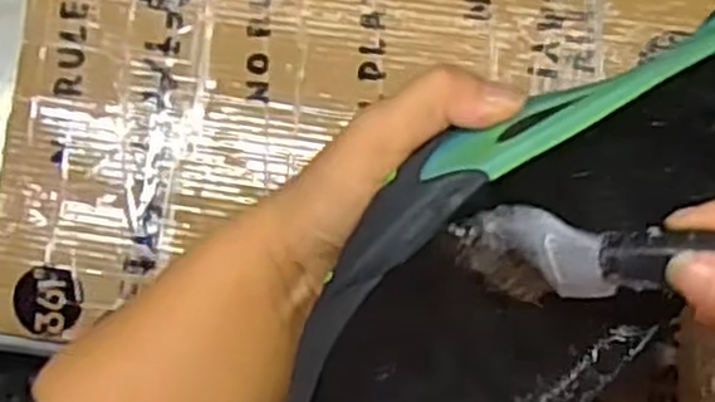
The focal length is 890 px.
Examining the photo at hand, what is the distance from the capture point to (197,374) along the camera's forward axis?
0.299m

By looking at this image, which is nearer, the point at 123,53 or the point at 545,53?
the point at 545,53

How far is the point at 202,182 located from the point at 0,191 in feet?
0.325

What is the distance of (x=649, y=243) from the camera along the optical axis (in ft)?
0.839

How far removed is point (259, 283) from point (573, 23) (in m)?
0.205

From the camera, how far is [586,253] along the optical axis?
0.273m

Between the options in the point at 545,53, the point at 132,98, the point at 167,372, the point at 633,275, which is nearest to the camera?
the point at 633,275

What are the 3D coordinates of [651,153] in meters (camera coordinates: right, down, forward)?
(0.099, -0.016, 0.289)

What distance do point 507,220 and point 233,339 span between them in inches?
3.89

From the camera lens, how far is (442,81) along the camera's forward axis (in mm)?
272

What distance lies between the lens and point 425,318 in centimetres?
29.9

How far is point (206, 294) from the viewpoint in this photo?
0.990ft

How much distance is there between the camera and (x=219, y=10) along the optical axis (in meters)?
0.457

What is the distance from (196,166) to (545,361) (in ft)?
0.693

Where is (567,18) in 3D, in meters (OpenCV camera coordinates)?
(0.099, -0.085, 0.415)

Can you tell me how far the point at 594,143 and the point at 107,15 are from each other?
27.8 centimetres

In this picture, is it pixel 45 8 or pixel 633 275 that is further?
pixel 45 8

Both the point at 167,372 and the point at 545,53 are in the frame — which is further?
the point at 545,53

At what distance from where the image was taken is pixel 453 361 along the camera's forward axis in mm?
304

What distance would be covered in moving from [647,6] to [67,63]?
28.0cm

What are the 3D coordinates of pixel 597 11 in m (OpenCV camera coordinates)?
(0.112, -0.088, 0.411)

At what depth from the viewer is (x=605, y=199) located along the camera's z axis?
29.2 centimetres

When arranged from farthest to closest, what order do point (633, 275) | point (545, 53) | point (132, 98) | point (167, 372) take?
point (132, 98)
point (545, 53)
point (167, 372)
point (633, 275)
